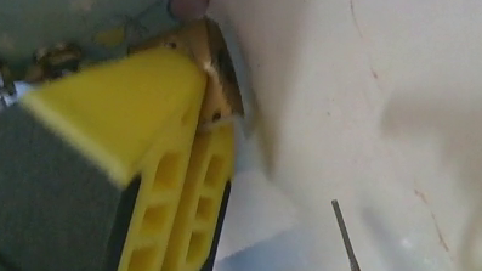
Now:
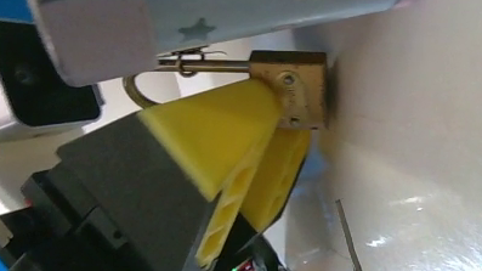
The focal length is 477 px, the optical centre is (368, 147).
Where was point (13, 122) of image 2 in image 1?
out of view
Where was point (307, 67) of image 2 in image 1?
moved
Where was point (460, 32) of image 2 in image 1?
[297, 84]
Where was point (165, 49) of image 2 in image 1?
moved
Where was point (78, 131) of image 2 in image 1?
out of view
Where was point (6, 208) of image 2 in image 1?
out of view
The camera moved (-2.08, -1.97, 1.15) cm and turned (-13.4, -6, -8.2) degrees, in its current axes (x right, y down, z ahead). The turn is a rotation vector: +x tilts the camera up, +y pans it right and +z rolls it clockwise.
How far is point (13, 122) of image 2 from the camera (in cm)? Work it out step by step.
Same point in image 1: out of view, so can't triangulate
Estimated depth ≈ 17.2 cm
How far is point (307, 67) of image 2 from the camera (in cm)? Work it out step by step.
Same point in image 1: it moved, so can't triangulate
Estimated depth ≈ 15.5 cm
